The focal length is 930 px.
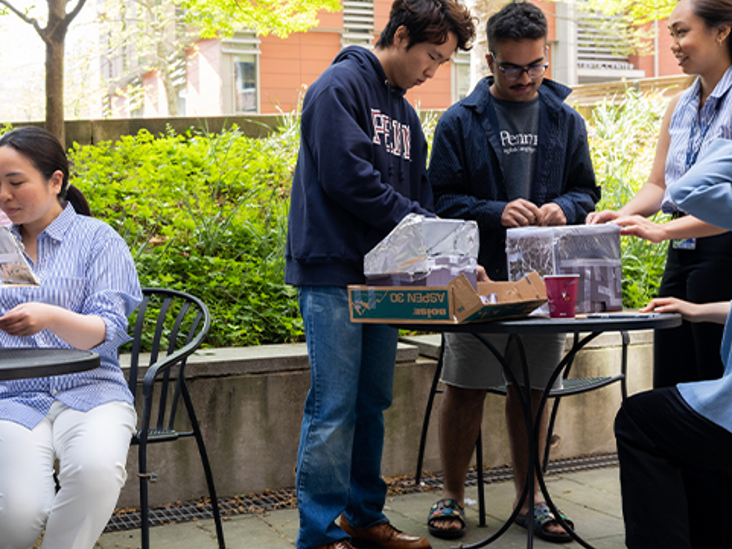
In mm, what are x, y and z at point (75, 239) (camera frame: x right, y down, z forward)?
(-886, -107, 2754)

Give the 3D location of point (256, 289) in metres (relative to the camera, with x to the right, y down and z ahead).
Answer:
(-0.57, 0.08, 4.75)

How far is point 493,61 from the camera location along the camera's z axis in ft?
11.4

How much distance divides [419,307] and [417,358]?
5.67 ft

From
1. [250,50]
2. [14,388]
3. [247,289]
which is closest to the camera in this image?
[14,388]

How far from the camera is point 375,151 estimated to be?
10.0 ft

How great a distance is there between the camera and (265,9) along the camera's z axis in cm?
868

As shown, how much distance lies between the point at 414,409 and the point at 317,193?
5.37 feet

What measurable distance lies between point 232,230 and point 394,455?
1655 millimetres

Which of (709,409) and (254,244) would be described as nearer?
(709,409)

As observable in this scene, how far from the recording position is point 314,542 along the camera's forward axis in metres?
3.11

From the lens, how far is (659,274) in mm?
5718

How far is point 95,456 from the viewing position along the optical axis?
2.45 m

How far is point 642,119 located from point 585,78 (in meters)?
17.5

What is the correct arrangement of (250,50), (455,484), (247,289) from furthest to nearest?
(250,50) → (247,289) → (455,484)

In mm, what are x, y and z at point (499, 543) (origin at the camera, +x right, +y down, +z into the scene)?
(487, 994, 3522)

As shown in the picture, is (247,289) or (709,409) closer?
(709,409)

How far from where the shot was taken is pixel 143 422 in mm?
2789

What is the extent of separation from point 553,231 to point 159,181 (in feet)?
10.7

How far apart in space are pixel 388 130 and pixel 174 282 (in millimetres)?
1895

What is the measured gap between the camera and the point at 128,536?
3.52m

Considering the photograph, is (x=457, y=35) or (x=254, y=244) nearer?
(x=457, y=35)

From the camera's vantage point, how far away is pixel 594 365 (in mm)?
4877
